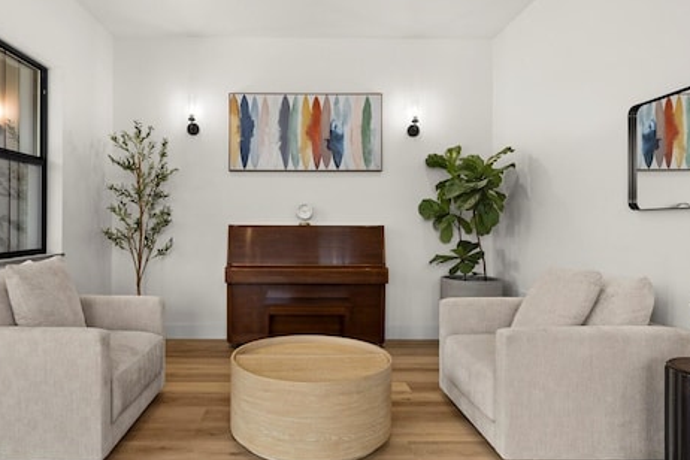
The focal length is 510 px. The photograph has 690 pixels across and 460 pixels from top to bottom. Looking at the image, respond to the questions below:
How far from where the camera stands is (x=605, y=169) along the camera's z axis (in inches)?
116

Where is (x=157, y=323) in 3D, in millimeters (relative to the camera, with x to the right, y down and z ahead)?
(-1104, 546, 3012)

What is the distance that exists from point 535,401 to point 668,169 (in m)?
1.27

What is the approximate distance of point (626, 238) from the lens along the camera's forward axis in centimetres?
276

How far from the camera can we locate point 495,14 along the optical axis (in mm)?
3965

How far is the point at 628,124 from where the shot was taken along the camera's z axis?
2701 millimetres

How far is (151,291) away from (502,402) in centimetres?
334

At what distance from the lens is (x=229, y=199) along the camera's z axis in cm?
449

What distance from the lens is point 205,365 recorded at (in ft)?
12.2

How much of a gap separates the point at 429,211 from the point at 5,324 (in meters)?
3.07

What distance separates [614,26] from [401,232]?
2.33 m

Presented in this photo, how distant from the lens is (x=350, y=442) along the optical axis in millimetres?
2205

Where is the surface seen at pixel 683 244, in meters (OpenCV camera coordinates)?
(1.55, 0.06, 2.35)

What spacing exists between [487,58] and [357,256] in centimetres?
215

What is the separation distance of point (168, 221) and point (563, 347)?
10.9ft

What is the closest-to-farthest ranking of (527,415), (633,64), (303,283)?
(527,415) → (633,64) → (303,283)

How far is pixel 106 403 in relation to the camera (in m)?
2.16

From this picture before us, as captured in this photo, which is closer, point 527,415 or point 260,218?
point 527,415

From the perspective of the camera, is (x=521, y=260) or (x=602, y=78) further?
(x=521, y=260)

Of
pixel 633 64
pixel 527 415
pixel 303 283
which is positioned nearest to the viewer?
pixel 527 415

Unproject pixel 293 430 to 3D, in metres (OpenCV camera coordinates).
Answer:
(-0.22, 0.84, 2.18)

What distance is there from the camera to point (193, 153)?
14.7 feet
